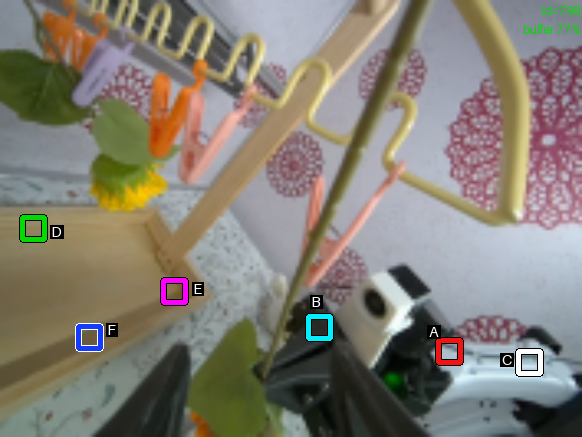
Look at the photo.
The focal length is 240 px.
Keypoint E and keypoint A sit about 46.2 centimeters from each other.
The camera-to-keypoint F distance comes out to 32.3 centimeters.
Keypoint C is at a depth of 35.0 centimeters.
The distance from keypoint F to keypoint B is 34.0 centimeters.
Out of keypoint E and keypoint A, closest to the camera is keypoint A.
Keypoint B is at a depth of 21.7 centimeters.
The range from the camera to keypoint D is 33.6 centimeters.
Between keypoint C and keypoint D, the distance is 72.1 centimeters.
